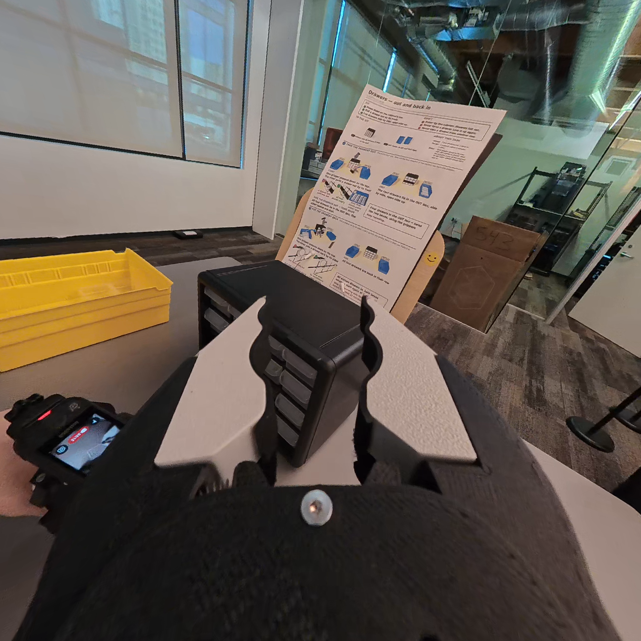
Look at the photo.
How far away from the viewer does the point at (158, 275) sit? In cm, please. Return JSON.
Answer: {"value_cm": 59.8}
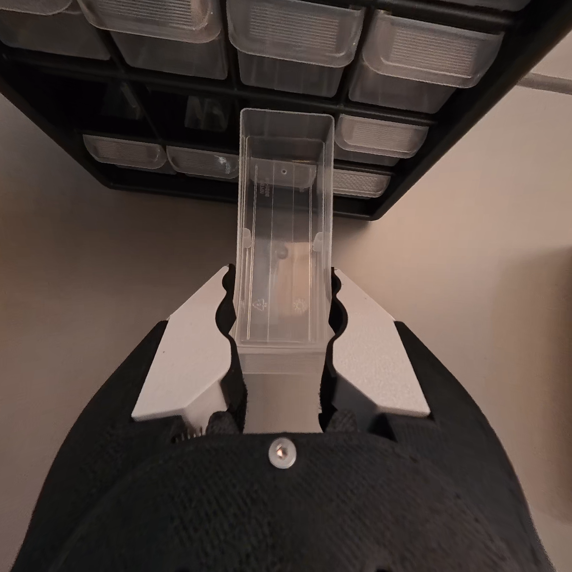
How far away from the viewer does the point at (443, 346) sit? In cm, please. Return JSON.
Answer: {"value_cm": 23.0}
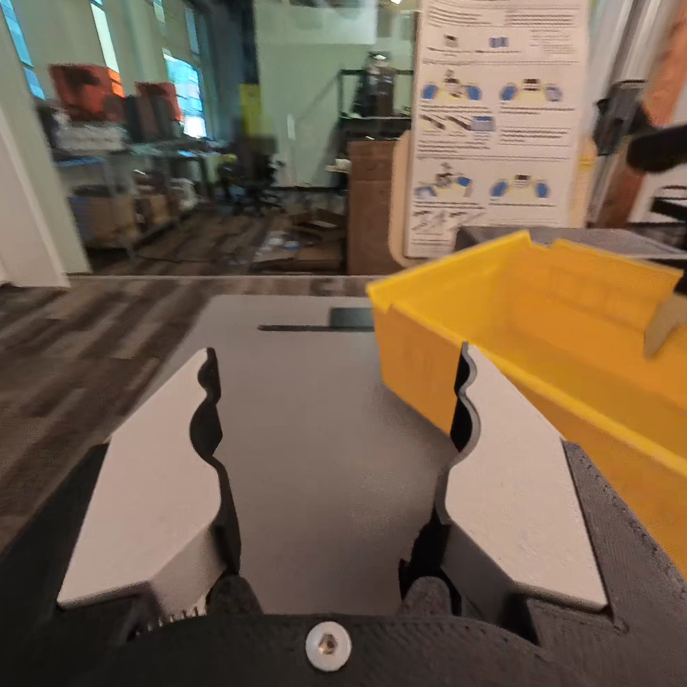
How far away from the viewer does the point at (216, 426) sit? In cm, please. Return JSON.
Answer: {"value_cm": 10.5}
